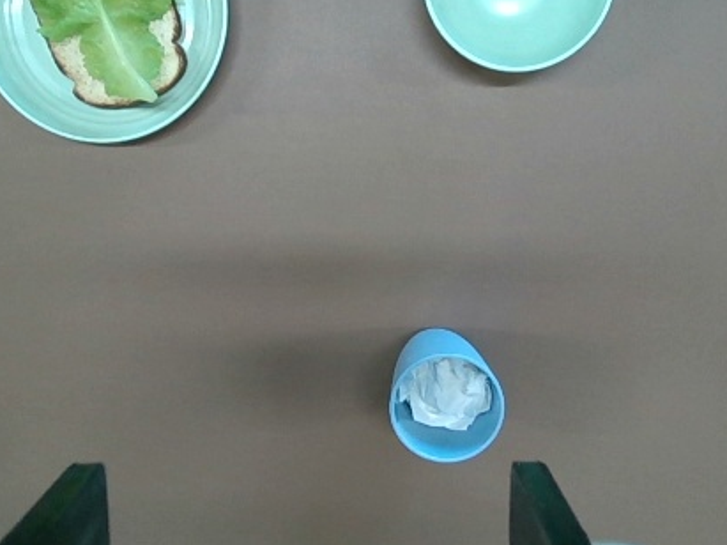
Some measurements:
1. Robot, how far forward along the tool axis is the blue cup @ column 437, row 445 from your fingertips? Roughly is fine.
approx. 12 inches
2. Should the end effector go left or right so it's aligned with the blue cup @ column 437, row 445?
right
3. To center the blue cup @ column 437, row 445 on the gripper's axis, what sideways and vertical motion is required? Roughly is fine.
3 inches right; 5 inches down
